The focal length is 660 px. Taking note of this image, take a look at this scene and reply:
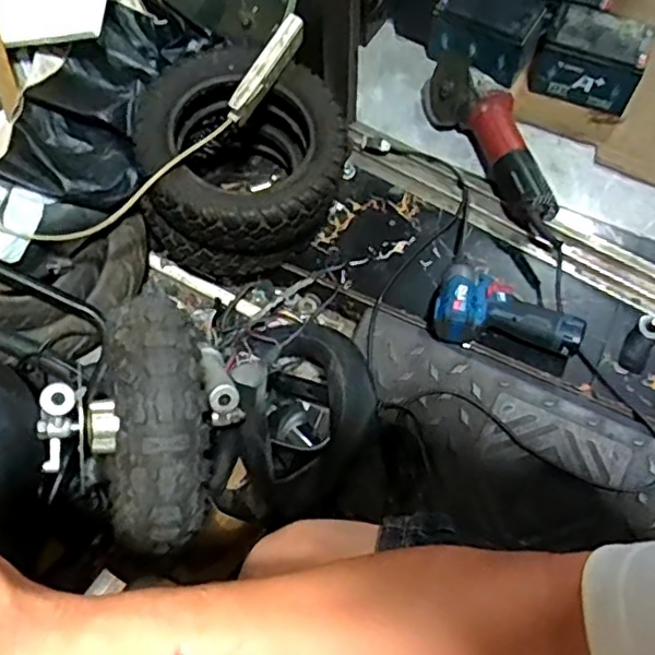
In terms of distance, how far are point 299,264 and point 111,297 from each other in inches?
10.35

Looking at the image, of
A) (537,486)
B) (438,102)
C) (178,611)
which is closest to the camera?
(178,611)

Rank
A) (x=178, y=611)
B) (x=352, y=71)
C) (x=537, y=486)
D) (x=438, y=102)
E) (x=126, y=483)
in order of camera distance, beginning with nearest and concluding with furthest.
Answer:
(x=178, y=611), (x=126, y=483), (x=537, y=486), (x=352, y=71), (x=438, y=102)

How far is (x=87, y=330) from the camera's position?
905mm

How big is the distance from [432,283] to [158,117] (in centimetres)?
41.5

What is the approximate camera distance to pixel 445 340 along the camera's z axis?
87.6 centimetres

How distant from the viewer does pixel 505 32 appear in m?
0.988

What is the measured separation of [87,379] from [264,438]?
25.1 centimetres

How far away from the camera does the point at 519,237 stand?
93.1cm

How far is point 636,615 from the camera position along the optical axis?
273 millimetres

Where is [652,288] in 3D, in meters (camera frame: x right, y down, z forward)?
(0.451, -0.054, 0.911)

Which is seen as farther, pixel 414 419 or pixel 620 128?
pixel 620 128

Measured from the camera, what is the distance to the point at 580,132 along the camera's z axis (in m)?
1.051

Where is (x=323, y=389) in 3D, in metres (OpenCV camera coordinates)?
(-0.005, 0.078, 0.834)

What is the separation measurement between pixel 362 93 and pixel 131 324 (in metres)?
0.623

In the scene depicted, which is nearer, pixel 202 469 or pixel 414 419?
pixel 202 469

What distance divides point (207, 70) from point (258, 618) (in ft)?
2.359

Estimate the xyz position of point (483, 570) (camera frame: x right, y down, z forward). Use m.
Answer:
(0.077, 0.120, 0.324)

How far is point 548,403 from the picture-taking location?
846 mm

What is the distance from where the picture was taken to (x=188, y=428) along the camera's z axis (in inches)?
23.48

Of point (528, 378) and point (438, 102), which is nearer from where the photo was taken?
point (528, 378)

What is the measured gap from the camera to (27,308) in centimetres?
89.9

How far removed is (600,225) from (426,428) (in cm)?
40.2
